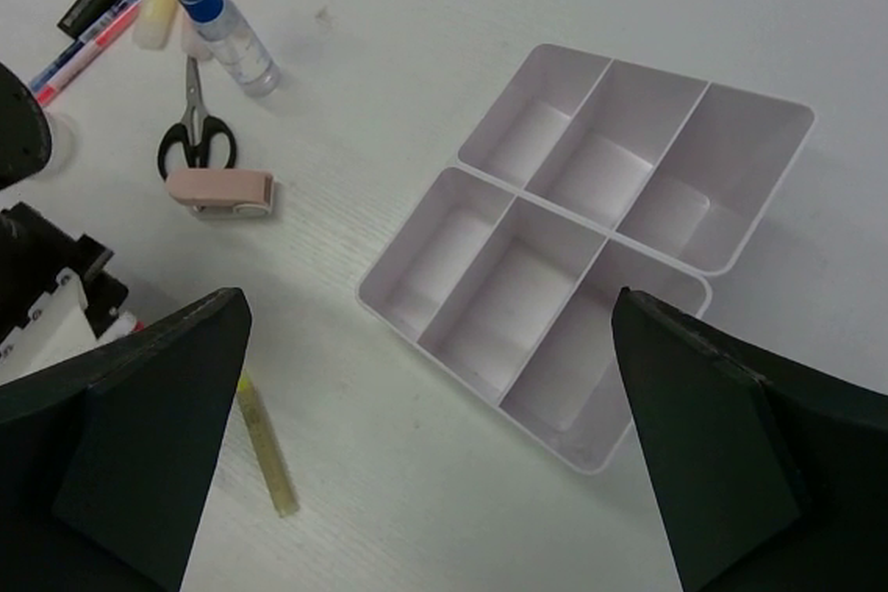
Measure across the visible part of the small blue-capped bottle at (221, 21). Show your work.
Physical size ≈ 2.8 cm
Edges: (201, 36), (238, 9)
Size in pixels = sqrt((238 - 201)^2 + (36 - 9)^2) = 46 px
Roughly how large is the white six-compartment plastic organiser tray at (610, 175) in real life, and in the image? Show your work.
Physical size ≈ 21.7 cm
Edges: (472, 390), (675, 74)
Size in pixels = sqrt((675 - 472)^2 + (390 - 74)^2) = 376 px
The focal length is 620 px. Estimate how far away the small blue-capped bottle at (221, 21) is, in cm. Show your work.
Depth = focal length * physical size / size in pixels = 620 * 2.8 / 46 = 37.7 cm
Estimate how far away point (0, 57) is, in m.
0.497
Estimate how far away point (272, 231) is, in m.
0.429
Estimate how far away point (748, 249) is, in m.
0.390
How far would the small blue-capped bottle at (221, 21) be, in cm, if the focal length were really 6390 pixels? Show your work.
Depth = focal length * physical size / size in pixels = 6390 * 2.8 / 46 = 389.0 cm
